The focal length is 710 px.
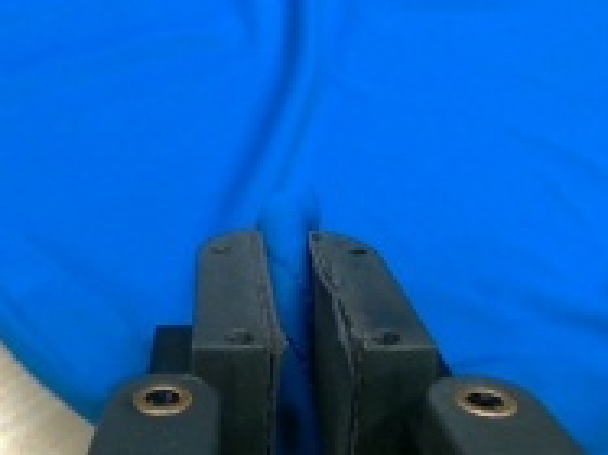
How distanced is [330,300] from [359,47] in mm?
148

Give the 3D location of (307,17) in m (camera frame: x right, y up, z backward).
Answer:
(0.000, 0.066, -0.228)

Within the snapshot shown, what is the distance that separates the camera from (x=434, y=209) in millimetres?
181

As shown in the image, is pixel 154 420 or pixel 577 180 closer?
pixel 154 420

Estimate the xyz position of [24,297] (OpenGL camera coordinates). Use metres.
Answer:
(-0.054, -0.014, -0.131)

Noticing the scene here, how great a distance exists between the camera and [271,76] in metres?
0.21

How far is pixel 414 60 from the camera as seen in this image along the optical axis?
226 millimetres

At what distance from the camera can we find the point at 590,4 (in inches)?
10.42

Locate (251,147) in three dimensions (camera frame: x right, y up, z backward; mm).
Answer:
(-14, 21, -185)

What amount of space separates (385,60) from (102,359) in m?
0.14

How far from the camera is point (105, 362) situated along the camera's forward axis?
0.376ft

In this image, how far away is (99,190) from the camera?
166 mm

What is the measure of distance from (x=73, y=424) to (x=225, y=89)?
0.339 feet

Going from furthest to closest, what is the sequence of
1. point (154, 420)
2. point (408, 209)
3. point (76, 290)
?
point (408, 209) > point (76, 290) > point (154, 420)

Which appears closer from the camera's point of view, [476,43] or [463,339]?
[463,339]

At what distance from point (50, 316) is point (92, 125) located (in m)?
0.07

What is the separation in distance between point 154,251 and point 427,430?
9.7 centimetres

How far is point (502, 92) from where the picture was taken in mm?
221

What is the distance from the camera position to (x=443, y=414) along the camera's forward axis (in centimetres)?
7.2

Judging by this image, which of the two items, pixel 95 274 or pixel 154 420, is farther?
pixel 95 274

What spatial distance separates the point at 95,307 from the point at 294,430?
55mm

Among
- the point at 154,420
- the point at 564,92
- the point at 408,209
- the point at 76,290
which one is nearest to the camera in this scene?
the point at 154,420

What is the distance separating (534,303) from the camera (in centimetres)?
16.8
